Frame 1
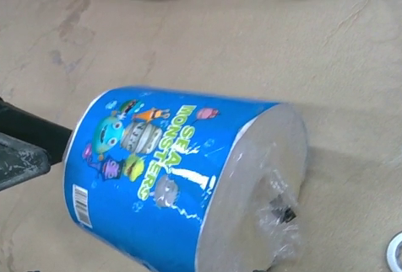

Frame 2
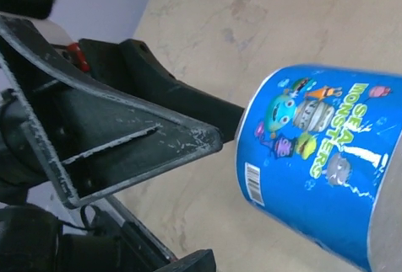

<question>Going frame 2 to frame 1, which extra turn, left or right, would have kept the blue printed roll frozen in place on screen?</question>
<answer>Left</answer>
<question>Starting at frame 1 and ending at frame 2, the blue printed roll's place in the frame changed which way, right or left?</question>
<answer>Right</answer>
